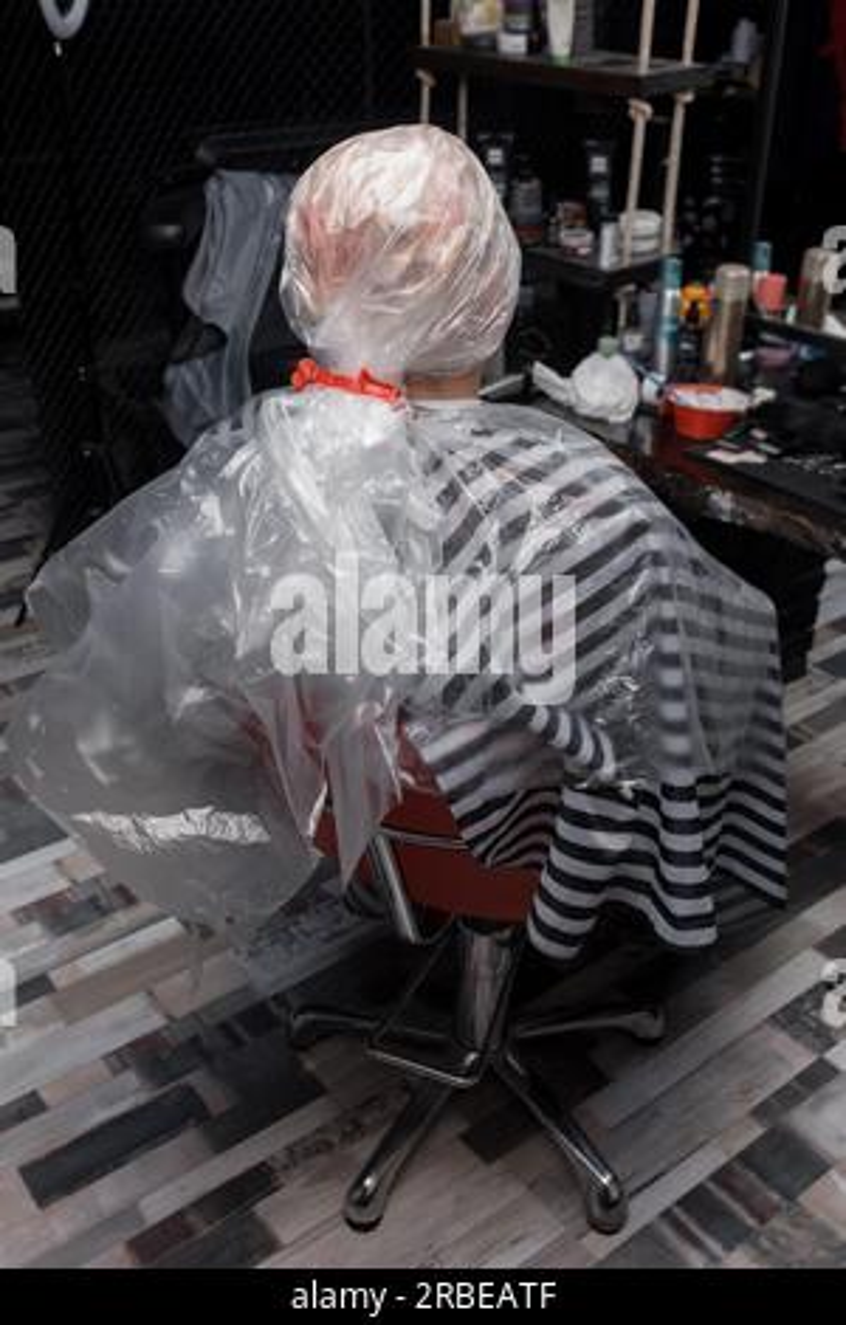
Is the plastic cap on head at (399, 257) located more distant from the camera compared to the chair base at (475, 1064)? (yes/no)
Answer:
no
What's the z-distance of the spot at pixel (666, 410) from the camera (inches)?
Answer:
100.4 in
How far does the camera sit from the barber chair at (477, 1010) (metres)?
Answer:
2.203 m
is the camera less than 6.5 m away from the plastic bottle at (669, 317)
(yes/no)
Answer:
yes
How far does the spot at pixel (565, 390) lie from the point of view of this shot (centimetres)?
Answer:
261.7 cm
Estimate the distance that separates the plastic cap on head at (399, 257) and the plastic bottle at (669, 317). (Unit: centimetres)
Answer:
101.1 cm
